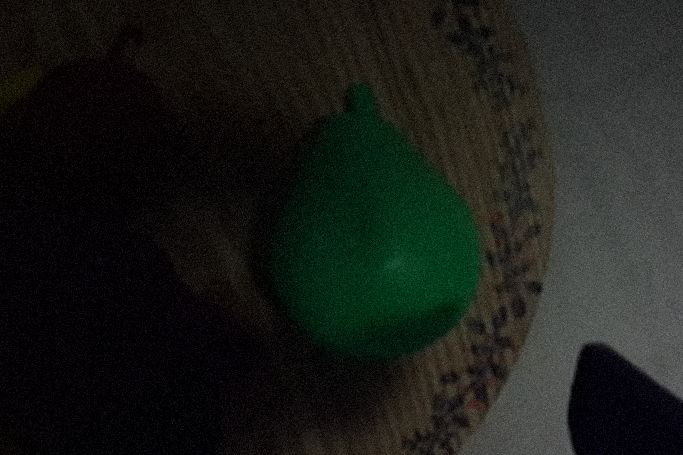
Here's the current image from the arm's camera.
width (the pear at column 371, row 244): 2.7 inches.
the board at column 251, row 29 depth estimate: 9.0 inches.
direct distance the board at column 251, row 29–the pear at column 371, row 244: 4.2 inches.
